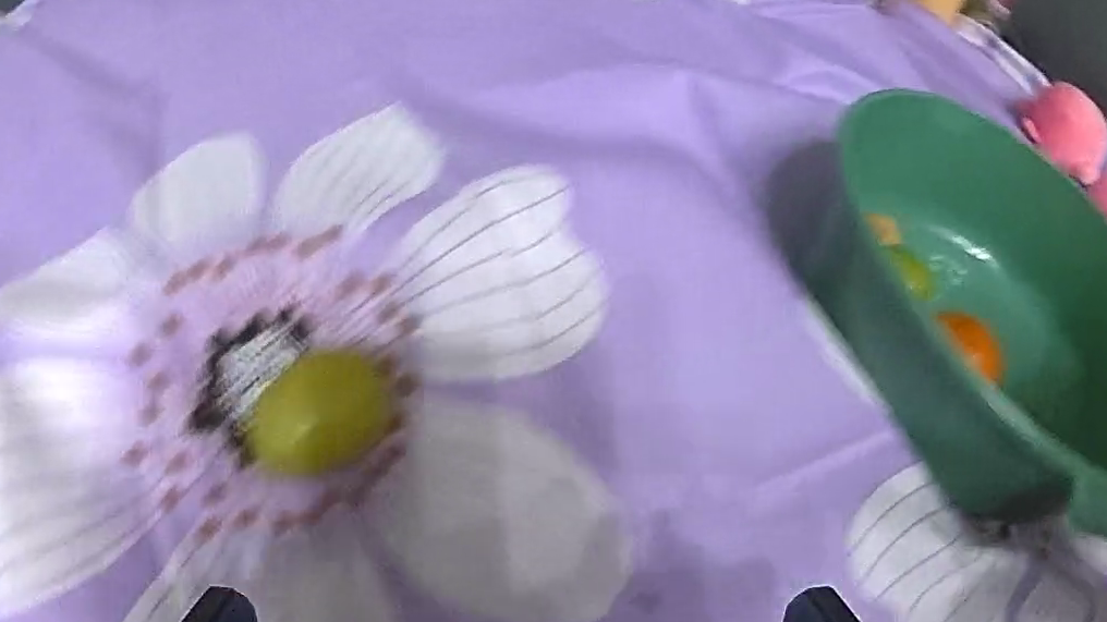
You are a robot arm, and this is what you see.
### From this photo, how wide is the green fruit located at (325, 410) (millimeters)?
45 mm.

### So how far away from us is the pink plush toy located at (1070, 130) in this picture (millimeters)?
417 mm.

### From the camera, how far is the green fruit located at (325, 410) (millimeters)?
183 mm.

### Find the real distance, not the image one, between the pink plush toy located at (1070, 130) and the green fruit located at (325, 410). [millimeters]
642 mm.

